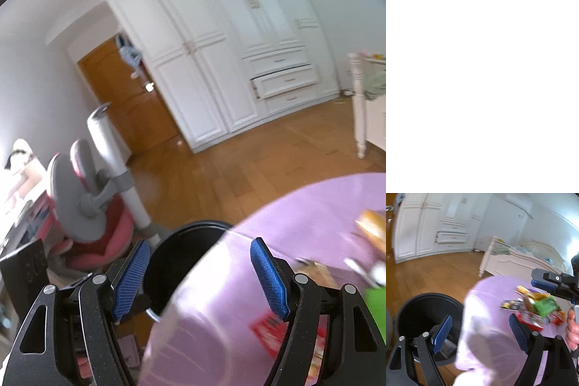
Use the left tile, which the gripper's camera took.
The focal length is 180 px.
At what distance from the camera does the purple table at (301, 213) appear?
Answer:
About 9.1 inches.
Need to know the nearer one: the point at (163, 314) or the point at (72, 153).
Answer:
The point at (163, 314), I think.
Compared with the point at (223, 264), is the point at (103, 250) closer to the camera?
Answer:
no
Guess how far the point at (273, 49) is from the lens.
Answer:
54.0 inches, roughly.
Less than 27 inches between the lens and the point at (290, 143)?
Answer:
no
